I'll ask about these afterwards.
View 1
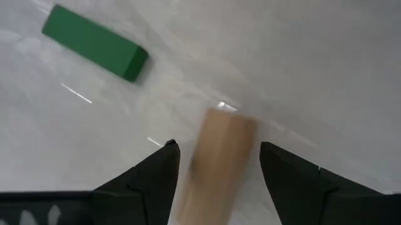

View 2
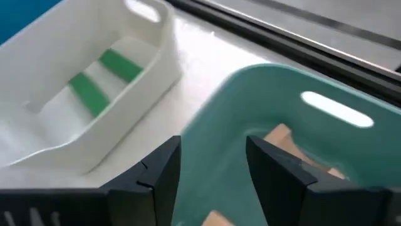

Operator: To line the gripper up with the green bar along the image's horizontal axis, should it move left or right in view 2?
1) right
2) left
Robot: 2)
